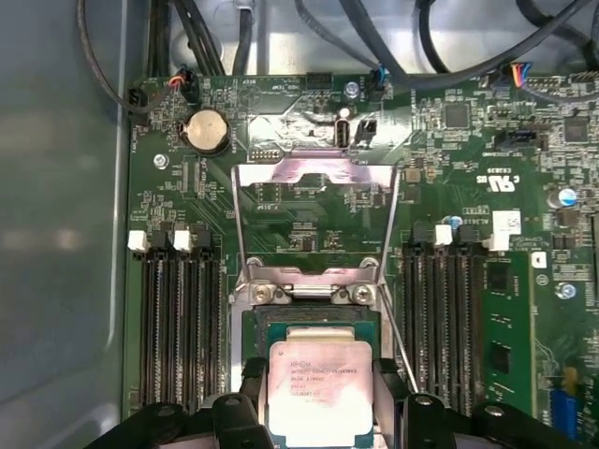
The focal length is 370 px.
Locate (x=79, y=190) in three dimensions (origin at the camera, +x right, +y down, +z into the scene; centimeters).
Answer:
(-8.7, -1.5, 14.7)

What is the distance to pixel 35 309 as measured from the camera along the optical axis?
12.4cm

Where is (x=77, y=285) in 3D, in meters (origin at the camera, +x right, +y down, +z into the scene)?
(-0.088, 0.023, 0.147)

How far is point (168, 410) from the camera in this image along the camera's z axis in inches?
4.18

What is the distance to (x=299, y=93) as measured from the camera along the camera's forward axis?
18.5 centimetres

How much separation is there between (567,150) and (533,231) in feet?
0.145

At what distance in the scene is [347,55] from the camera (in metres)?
0.199

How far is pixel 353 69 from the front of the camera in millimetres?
198

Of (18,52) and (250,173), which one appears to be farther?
(250,173)

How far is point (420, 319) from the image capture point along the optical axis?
173 mm

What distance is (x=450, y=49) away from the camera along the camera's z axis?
0.649 feet

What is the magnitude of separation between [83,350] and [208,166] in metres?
0.097

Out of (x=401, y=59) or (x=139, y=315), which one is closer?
(x=139, y=315)

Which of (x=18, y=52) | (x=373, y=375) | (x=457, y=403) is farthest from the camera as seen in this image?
(x=457, y=403)

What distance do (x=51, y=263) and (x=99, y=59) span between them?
92mm

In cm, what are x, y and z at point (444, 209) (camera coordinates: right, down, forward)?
(7.1, -0.9, 17.9)

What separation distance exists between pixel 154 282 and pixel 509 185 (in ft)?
0.580

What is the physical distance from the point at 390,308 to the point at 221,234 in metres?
0.088

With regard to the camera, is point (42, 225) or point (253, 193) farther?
point (253, 193)

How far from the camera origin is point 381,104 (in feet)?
0.603

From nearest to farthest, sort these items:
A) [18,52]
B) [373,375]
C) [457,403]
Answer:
[18,52], [373,375], [457,403]

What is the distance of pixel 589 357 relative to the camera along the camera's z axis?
17.1cm

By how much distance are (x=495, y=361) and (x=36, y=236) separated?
184mm
